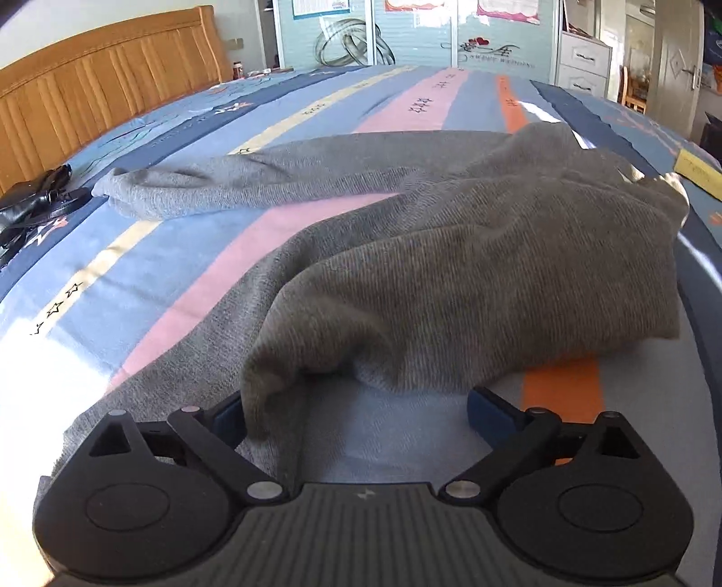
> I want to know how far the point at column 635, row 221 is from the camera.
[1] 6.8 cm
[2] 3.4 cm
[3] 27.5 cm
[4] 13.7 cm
[4]
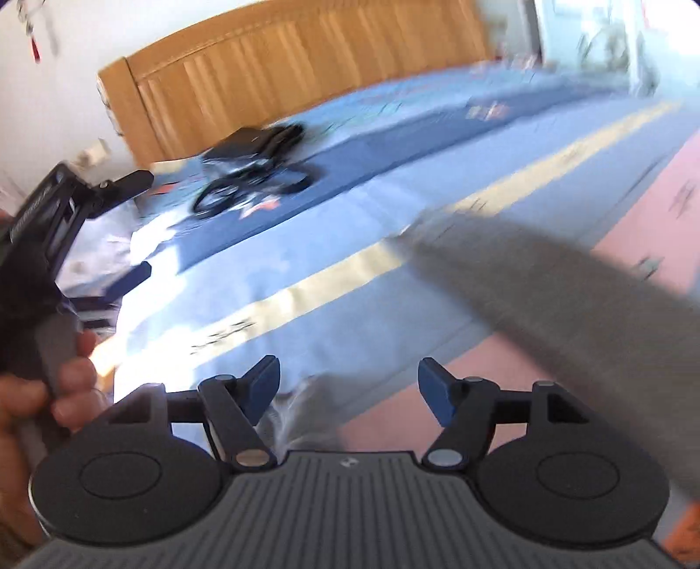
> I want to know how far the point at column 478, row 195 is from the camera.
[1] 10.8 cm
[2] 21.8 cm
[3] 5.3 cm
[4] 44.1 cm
[4]
